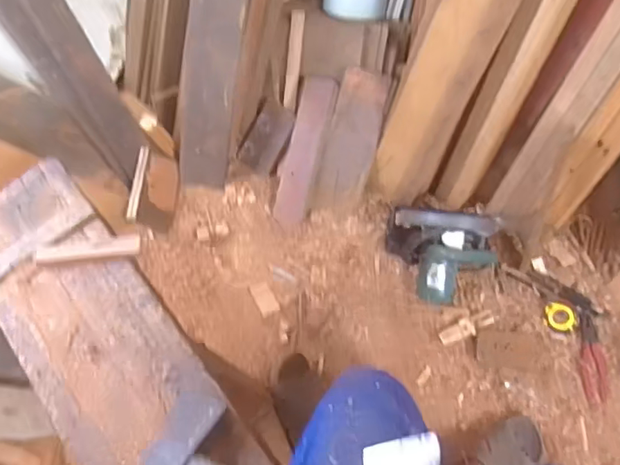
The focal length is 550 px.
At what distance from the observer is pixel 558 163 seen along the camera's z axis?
1180mm

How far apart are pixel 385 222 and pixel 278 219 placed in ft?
0.91

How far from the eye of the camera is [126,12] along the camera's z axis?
1.49 m

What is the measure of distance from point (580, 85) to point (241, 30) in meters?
0.72

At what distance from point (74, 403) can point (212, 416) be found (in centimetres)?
19.1

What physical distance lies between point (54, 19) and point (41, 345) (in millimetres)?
825

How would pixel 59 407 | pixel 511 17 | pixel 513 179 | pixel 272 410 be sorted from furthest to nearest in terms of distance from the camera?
pixel 513 179 → pixel 272 410 → pixel 511 17 → pixel 59 407

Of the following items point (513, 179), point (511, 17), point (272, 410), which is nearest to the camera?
point (511, 17)

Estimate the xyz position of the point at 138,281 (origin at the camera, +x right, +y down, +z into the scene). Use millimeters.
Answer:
(-236, 67, 755)

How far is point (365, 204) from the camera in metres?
1.42

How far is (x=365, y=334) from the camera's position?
1.31m

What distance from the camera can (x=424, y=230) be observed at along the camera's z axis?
1298 mm

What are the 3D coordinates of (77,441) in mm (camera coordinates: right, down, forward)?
(-279, 252, 659)

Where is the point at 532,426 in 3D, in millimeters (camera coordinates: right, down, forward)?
(476, 415, 1172)

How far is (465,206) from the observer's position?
55.17 inches

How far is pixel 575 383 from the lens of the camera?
1210 millimetres

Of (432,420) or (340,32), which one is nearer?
(432,420)

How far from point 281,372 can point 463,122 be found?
2.273 feet

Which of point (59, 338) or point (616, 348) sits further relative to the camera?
point (616, 348)

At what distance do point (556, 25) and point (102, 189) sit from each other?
113.0 centimetres

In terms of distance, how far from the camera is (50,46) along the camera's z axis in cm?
123.0

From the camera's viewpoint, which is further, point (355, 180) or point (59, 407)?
point (355, 180)

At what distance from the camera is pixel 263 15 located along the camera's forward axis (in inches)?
51.00
